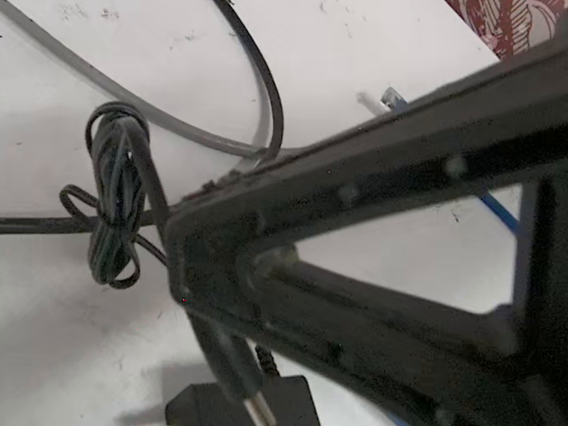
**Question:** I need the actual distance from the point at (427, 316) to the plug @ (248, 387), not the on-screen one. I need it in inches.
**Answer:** 1.4 inches

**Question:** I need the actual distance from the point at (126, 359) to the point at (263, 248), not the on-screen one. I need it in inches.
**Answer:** 5.5 inches

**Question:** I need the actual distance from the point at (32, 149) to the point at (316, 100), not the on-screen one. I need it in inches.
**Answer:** 7.6 inches

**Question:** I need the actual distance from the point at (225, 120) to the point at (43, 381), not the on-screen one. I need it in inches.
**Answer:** 6.6 inches

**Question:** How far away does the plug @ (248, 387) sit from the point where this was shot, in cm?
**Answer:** 11.0 centimeters

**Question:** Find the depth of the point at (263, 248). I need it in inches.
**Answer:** 3.6 inches

